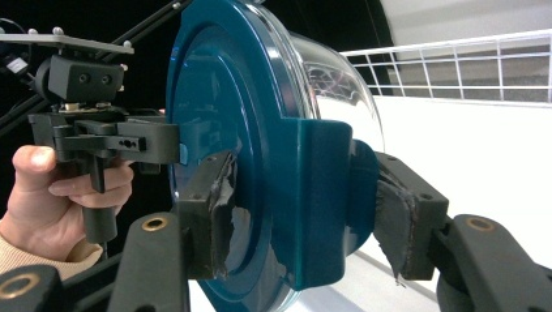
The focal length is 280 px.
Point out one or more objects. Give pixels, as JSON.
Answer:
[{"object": "container", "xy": [221, 98]}]

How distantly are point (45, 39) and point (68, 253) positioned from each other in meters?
0.18

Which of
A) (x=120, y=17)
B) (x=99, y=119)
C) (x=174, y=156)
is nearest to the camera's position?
(x=174, y=156)

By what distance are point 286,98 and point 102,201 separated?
0.687 feet

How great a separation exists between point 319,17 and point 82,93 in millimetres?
1302

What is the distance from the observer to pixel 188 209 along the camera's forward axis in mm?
64

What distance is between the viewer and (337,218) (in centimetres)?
7.7

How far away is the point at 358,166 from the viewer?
8.5 centimetres

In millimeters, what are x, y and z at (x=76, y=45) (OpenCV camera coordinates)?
(-140, -78, 197)

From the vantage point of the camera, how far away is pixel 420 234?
0.223 feet

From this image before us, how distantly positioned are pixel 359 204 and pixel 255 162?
34 millimetres

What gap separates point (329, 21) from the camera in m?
1.34

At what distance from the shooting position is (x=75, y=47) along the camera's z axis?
20.1 cm

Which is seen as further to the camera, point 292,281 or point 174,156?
point 174,156

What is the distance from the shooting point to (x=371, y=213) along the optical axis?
86 millimetres

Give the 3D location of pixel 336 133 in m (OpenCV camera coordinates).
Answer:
(0.015, -0.006, 0.073)

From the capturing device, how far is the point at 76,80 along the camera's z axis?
0.678ft

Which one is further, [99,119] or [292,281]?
[99,119]
